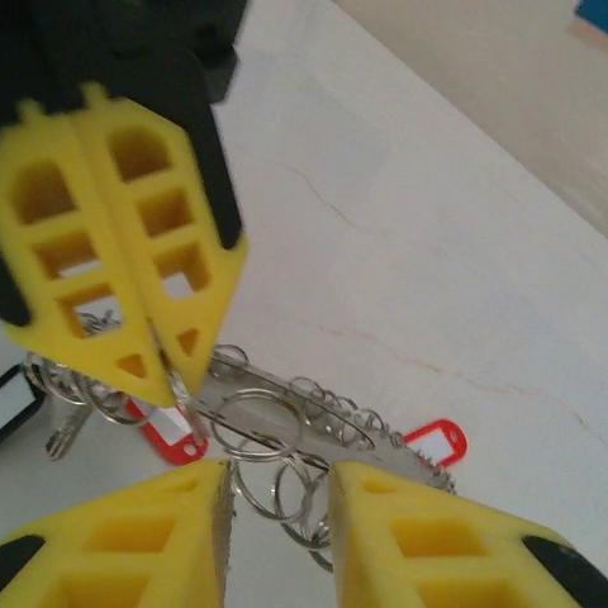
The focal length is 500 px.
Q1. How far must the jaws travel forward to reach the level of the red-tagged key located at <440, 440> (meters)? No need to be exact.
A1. 0.13 m

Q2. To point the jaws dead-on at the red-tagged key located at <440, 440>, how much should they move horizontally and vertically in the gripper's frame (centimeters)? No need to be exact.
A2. right 8 cm and down 11 cm

